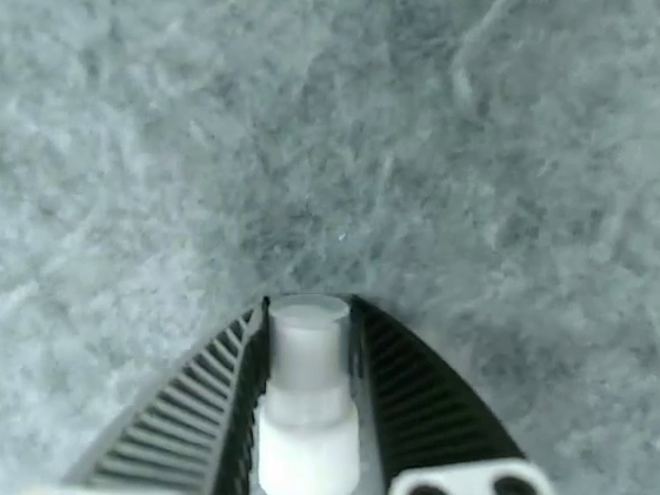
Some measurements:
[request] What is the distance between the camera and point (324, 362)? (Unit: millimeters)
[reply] ~116mm.
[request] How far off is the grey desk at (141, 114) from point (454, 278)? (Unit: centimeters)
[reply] ~7.4cm.
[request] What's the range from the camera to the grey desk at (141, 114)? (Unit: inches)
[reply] ~4.3in.
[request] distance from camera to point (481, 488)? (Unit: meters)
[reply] ~0.074m.
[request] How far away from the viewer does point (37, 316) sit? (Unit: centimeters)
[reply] ~12.0cm.
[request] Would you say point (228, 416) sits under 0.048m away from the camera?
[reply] No.
